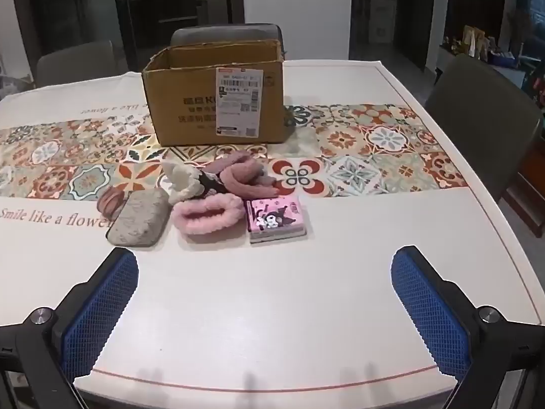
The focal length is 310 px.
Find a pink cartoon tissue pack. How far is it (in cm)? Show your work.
Location: (277, 220)
Endpoints: (247, 223), (302, 214)
Span in pixels = √((302 - 247)² + (223 - 214)²) = 56 px
Physical span ≈ 6.9 cm
Depth = focal length × physical span / span in pixels = 310 × 6.9 / 56 = 38.2 cm
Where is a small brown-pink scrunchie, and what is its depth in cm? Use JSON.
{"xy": [111, 201], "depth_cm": 41.6}
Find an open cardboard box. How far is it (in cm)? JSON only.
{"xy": [217, 99], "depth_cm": 49.3}
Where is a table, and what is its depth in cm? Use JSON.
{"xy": [259, 314], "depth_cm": 29.8}
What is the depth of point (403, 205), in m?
0.414
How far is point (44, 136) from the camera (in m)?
0.628
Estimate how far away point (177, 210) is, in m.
0.361
